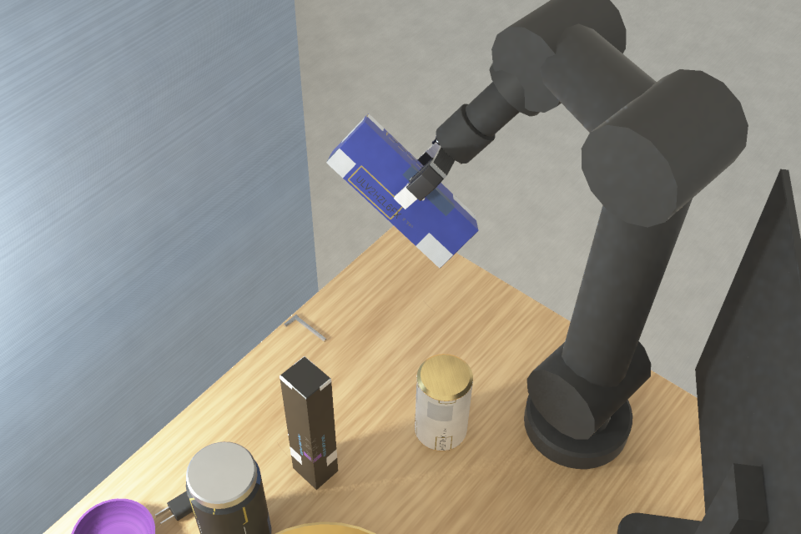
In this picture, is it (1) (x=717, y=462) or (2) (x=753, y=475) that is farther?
(1) (x=717, y=462)

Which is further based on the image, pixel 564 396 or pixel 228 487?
pixel 564 396

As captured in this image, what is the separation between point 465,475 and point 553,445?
11.4 centimetres

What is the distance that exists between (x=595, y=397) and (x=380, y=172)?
365mm

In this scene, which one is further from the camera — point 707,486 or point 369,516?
point 369,516

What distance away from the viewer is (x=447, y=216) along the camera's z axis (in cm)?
117.7

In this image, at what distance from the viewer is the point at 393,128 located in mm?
2586

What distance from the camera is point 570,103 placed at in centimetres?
95.6

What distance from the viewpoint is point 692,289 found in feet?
7.321

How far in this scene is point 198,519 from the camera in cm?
103.3

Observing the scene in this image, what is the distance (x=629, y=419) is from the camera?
3.916 ft

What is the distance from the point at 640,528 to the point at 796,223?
43.1cm

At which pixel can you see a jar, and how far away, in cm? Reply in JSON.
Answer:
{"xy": [227, 491], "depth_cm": 99.4}

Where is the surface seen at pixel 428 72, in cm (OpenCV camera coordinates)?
(7.9, -55.4, 274.3)

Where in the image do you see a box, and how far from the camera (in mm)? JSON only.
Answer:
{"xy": [387, 176], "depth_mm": 1164}

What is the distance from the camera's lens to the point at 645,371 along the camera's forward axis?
3.723 ft

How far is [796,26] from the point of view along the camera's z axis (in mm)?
2908

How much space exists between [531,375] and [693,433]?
249 mm

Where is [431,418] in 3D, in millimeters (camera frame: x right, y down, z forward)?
(37, 180, 1145)
